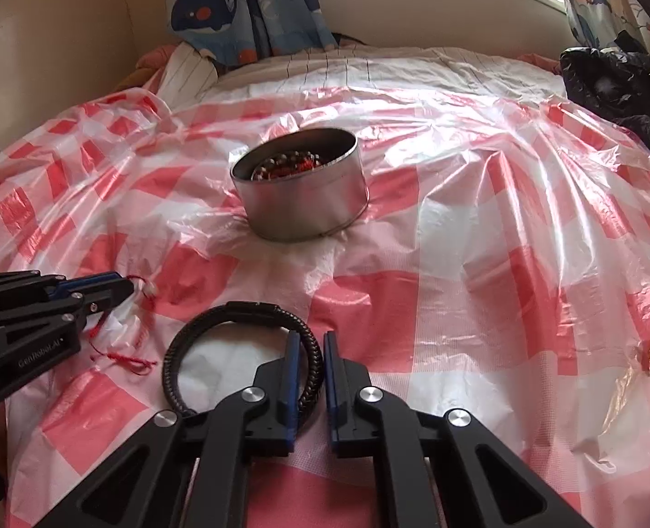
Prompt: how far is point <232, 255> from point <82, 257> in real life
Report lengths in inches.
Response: 6.2 inches

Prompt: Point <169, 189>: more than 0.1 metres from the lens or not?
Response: Yes

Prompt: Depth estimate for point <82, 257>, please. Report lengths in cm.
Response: 18.8 centimetres

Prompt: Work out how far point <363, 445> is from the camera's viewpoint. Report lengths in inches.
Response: 2.5 inches

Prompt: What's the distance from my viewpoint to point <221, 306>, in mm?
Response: 142 millimetres

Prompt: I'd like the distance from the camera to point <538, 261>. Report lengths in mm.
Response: 114 millimetres

